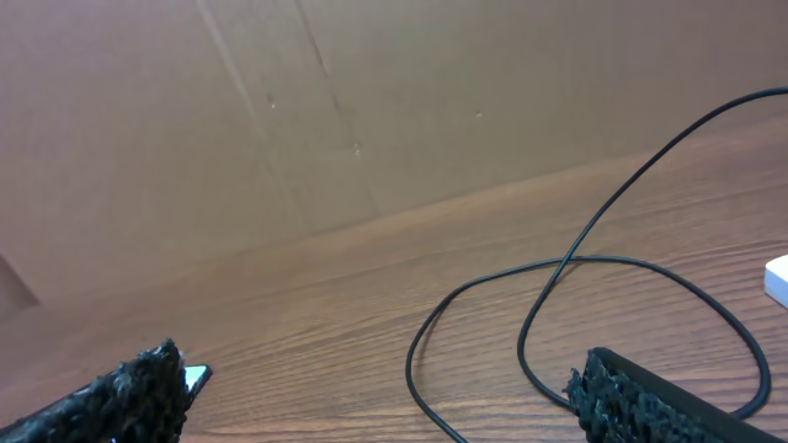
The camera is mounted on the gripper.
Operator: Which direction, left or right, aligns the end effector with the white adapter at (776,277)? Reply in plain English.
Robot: Measured against the claw, the white adapter at (776,277) lies right.
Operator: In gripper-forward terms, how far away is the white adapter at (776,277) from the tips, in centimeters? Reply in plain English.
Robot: The axial distance from the jaws to the white adapter at (776,277) is 16.7 centimeters.
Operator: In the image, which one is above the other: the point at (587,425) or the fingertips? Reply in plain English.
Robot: The fingertips appear above the point at (587,425) in the image.
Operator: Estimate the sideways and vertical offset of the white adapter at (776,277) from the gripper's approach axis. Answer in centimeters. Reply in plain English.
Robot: The sideways and vertical offset from the gripper's axis to the white adapter at (776,277) is 27.0 centimeters to the right and 8.1 centimeters down.
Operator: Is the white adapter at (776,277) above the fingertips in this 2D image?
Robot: Yes.
